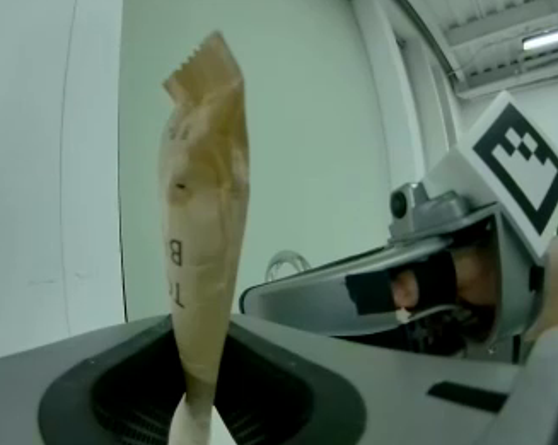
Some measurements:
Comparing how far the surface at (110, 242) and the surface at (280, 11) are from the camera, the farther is the surface at (280, 11).
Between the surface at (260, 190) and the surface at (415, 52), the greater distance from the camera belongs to the surface at (415, 52).
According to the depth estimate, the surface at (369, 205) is 51.3 inches from the camera.
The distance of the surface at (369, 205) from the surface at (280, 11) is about 38.5 inches.
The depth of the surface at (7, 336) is 8.7 inches.
